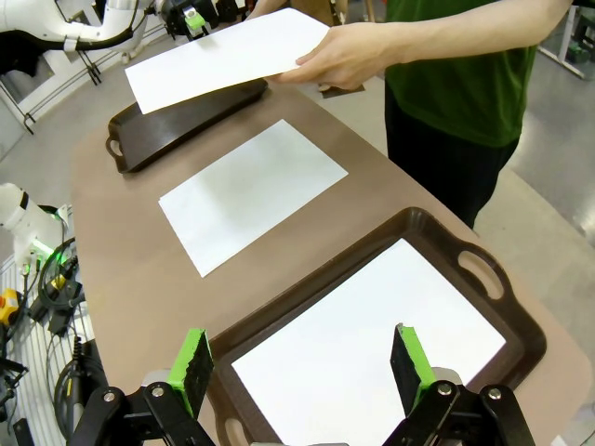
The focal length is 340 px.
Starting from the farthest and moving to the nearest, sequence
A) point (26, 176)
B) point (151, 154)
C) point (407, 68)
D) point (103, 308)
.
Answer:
point (26, 176)
point (151, 154)
point (407, 68)
point (103, 308)

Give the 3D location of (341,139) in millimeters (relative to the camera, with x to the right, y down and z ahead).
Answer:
(79, -175, 608)

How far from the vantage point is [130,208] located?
624 mm

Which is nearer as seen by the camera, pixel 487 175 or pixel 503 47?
pixel 503 47

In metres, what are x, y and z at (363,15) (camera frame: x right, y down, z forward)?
(0.629, -2.168, 2.797)

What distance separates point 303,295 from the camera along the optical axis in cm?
44.4

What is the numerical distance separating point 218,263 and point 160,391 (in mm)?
431

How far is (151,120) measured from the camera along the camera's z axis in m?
0.777

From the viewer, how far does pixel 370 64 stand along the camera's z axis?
373mm

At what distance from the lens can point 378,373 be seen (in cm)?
37.7

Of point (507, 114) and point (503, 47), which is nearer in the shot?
point (503, 47)

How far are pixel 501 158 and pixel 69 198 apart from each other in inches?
109.70

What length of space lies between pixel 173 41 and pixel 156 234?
3.953m

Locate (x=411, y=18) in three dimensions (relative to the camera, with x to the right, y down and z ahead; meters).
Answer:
(0.197, -0.380, 0.482)

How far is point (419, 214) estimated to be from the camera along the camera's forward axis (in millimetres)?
461

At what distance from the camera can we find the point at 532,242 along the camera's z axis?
1.312m

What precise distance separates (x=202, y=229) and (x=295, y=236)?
0.165 meters

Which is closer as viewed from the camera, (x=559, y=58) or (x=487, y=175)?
(x=487, y=175)

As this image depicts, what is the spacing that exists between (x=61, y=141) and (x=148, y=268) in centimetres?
335.8

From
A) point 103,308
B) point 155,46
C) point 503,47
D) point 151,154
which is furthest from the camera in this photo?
point 155,46

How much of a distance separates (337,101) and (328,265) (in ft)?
5.816

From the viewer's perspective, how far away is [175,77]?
416 mm

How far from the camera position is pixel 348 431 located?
0.346 m
